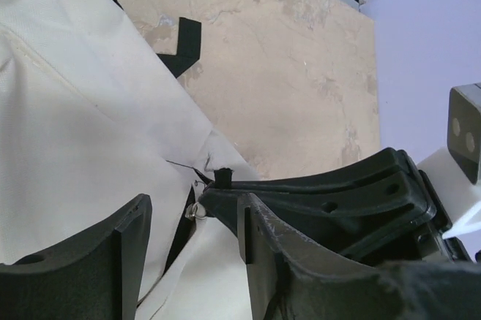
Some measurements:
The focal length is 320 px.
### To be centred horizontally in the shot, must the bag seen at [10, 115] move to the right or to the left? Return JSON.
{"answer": "right"}

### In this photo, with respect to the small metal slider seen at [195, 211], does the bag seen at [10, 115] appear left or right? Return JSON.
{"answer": "left"}

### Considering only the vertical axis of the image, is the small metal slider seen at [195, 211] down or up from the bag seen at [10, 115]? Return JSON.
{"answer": "down"}

